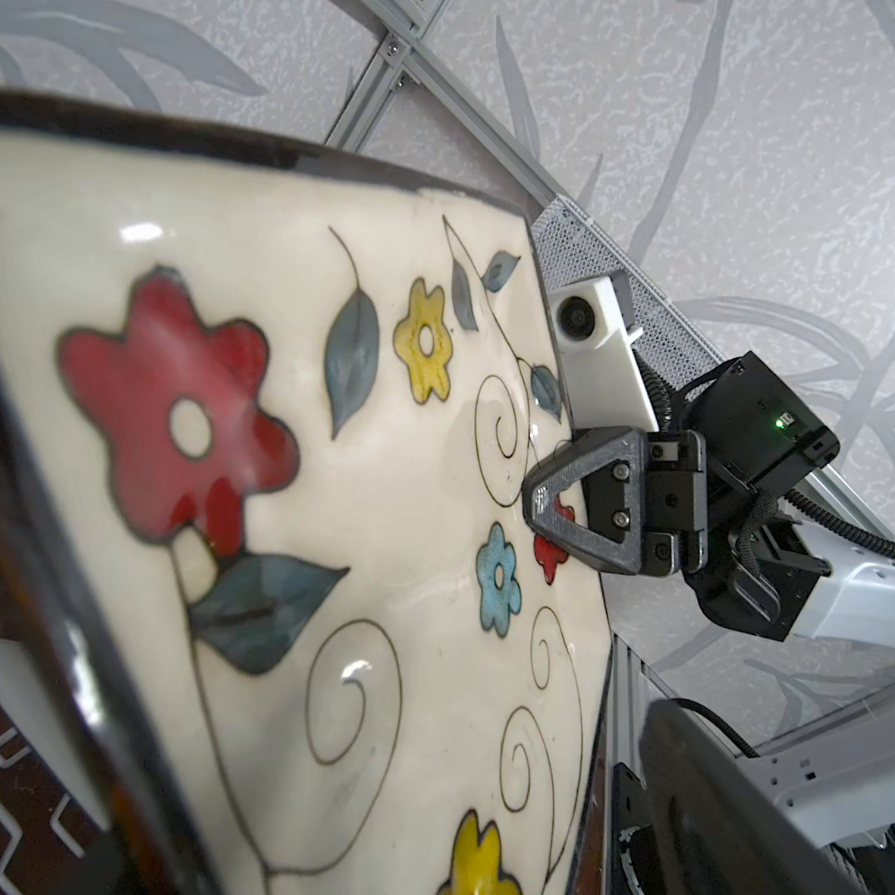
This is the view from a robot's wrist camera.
1. Camera distance of the flowered square plate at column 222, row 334?
[A] 4.9 inches [B] 3.1 inches
[B] 3.1 inches
2. What two moves in the plane at right angles to the fingers would put the TCP in line with the flowered square plate?
[A] right 1.3 inches, down 2.6 inches [B] left 1.3 inches, up 2.6 inches [C] right 1.3 inches, up 2.6 inches [D] left 1.3 inches, down 2.6 inches
[B] left 1.3 inches, up 2.6 inches
